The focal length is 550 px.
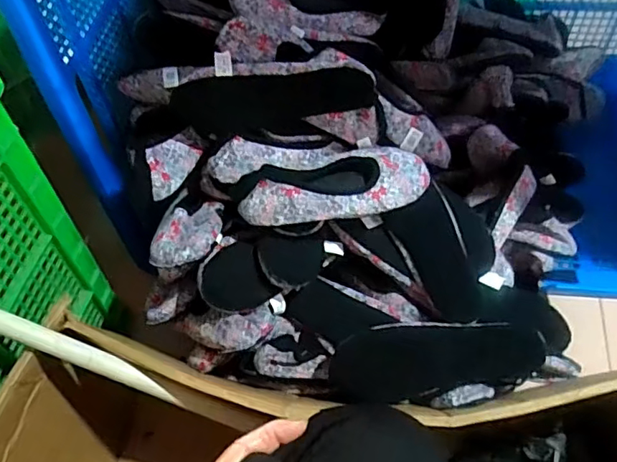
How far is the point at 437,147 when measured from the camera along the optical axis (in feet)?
2.72

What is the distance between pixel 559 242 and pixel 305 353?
0.42 metres

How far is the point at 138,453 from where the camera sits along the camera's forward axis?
832 millimetres

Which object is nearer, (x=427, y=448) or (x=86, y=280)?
(x=427, y=448)

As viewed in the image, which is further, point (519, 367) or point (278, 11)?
point (278, 11)

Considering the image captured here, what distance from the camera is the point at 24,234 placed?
0.67 m

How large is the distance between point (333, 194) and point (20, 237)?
15.46 inches

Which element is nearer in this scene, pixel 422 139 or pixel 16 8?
pixel 16 8

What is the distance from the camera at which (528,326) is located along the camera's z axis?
695 mm

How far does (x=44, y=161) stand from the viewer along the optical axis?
4.107 ft

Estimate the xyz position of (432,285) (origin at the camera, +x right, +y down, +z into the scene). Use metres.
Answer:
(0.166, 0.074, 0.739)

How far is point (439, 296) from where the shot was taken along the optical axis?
731 mm

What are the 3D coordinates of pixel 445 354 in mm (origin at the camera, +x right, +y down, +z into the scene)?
(171, 153, 684)

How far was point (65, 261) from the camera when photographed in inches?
30.28

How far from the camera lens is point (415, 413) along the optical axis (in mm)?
594

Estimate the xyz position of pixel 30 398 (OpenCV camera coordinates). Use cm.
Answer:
(-31.6, 19.0, 62.4)

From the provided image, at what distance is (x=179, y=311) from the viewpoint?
2.562 ft

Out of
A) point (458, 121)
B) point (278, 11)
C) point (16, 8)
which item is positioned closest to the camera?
point (16, 8)

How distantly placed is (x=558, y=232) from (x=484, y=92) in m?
0.27

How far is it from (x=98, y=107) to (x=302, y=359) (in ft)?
1.54

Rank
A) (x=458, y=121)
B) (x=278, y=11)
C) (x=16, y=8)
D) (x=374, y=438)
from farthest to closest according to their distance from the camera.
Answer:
(x=458, y=121), (x=278, y=11), (x=16, y=8), (x=374, y=438)

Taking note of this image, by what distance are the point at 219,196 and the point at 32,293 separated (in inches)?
10.67

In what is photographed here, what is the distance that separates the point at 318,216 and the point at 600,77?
906 millimetres
